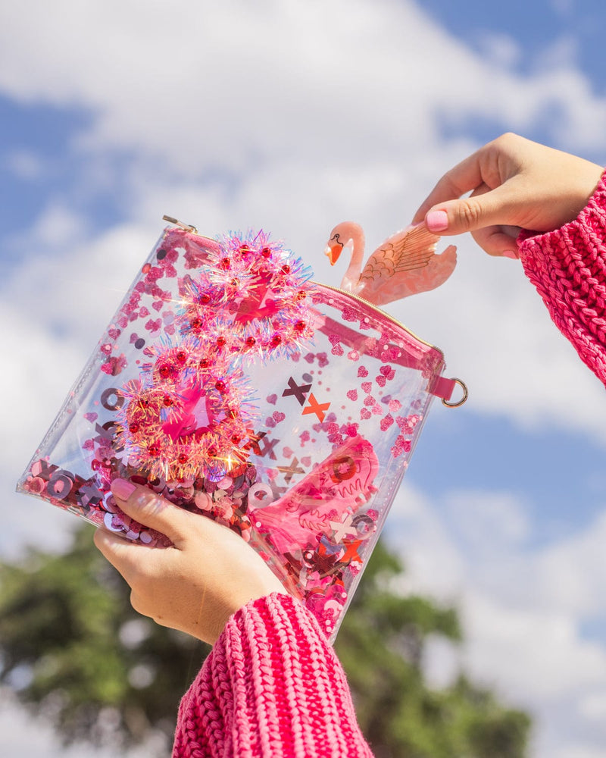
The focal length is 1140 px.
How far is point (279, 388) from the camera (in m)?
0.759
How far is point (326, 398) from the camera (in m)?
0.765
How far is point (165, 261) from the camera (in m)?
0.789
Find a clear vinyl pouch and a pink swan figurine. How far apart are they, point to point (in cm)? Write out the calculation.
Clear vinyl pouch: pixel (248, 411), depth ≈ 73.3 cm
Pink swan figurine: pixel (391, 262), depth ≈ 78.4 cm
Difference in the image plane ≈ 13.9 cm
Depth difference = 78.4 - 73.3 = 5.1 cm
Total distance = sqrt(difference in the image plane^2 + depth difference^2) = sqrt(13.9^2 + 5.1^2) = 14.8 cm
